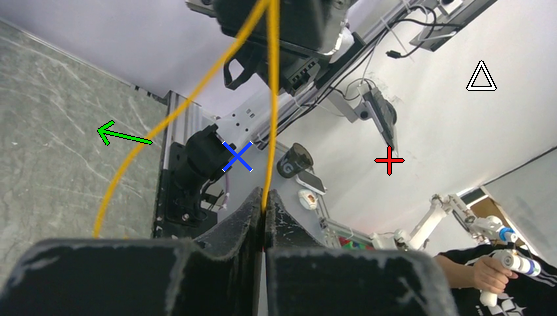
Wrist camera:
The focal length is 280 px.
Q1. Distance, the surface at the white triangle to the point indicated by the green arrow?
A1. Approx. 1.425 m.

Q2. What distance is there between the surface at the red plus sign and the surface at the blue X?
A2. Approx. 1.086 m.

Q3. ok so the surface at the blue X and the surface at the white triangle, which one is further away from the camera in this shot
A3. The surface at the white triangle.

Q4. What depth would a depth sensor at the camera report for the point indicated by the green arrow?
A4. Approx. 0.517 m.

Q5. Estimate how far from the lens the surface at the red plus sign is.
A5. Approx. 1.580 m.

